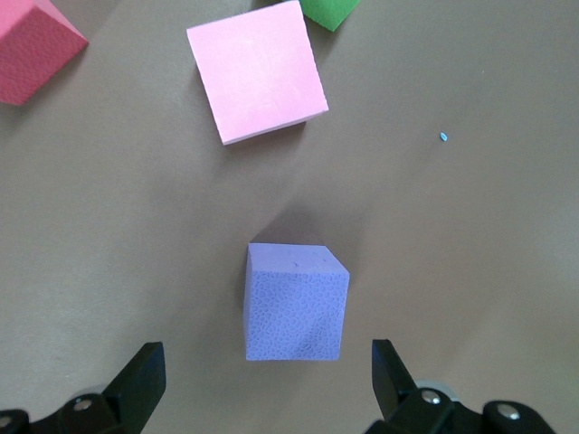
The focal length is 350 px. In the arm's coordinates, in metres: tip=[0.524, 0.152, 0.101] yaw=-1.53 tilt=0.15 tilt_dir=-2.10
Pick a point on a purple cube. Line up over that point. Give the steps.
Purple cube: pixel (296, 301)
Going straight down, the gripper lands at: (262, 301)
Offset right in the picture ≈ 0.020 m
Offset up in the picture ≈ -0.001 m
Picture right, in the arm's axes = (cos(yaw), sin(yaw)) = (cos(-1.53), sin(-1.53)) = (0.041, -0.999)
Picture up, in the arm's axes = (-sin(yaw), cos(yaw)) = (0.999, 0.041)
Move = offset right × picture right + offset up × picture up = 0.020 × (0.041, -0.999) + (-0.001) × (0.999, 0.041) = (0.000, -0.020) m
Goal = tip + move = (0.524, 0.152) + (0.000, -0.020) = (0.524, 0.132) m
Distance to move = √(0.000² + (-0.020)²) = 0.02000 m
Lined up to begin with (within 0.02 m)? 0.02000 ≥ 0.02, so no
